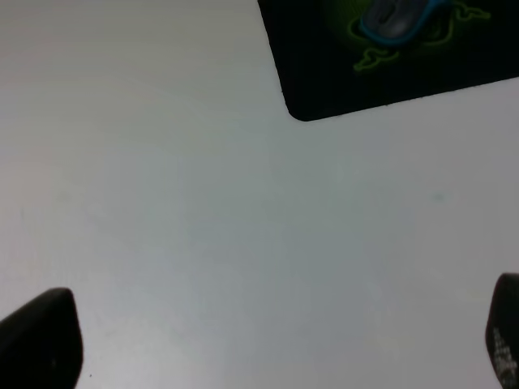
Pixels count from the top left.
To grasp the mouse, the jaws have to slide right.
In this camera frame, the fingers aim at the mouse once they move up.
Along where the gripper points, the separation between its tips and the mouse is 40.2 centimeters.
